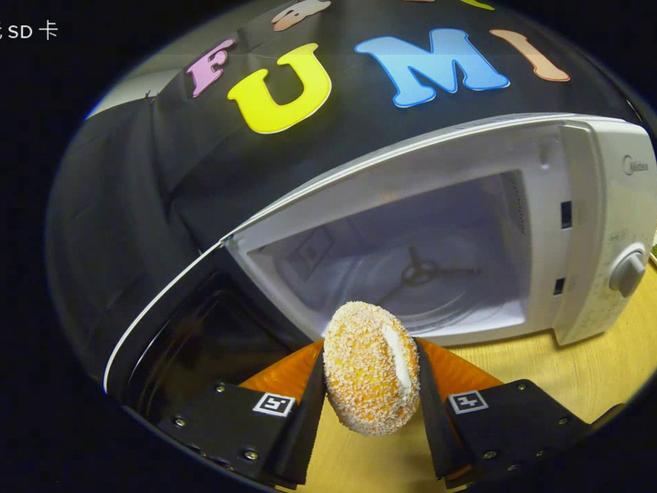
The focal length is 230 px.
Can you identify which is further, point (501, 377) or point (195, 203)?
point (195, 203)

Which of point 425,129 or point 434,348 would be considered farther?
point 425,129

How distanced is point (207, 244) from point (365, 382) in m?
0.742

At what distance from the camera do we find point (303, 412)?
6.3 cm

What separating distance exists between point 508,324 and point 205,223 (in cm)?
80.2

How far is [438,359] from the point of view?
0.305 ft

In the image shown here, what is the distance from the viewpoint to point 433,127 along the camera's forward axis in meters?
0.404

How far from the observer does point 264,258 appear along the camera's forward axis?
247 millimetres

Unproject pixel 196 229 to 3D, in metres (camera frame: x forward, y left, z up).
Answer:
(0.664, 0.465, 0.067)

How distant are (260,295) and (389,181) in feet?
0.660

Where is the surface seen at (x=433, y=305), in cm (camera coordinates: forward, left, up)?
(24.0, -12.8, -8.4)

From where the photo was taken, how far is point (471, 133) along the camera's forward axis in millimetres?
83

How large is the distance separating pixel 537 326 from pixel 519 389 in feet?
0.580

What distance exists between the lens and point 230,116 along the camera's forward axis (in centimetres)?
52.8

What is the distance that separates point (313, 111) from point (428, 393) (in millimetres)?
615

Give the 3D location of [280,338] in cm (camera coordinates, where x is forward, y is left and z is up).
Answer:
(24.6, 6.4, -12.7)

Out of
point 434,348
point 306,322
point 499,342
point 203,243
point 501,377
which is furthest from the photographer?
point 203,243

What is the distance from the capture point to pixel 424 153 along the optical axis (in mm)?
101

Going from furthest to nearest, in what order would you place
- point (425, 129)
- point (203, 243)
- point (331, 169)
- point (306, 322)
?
point (203, 243)
point (331, 169)
point (425, 129)
point (306, 322)

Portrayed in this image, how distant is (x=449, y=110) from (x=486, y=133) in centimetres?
45.4

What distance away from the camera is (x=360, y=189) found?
0.435 feet

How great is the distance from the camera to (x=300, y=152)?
540 millimetres

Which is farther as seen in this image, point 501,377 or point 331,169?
point 331,169
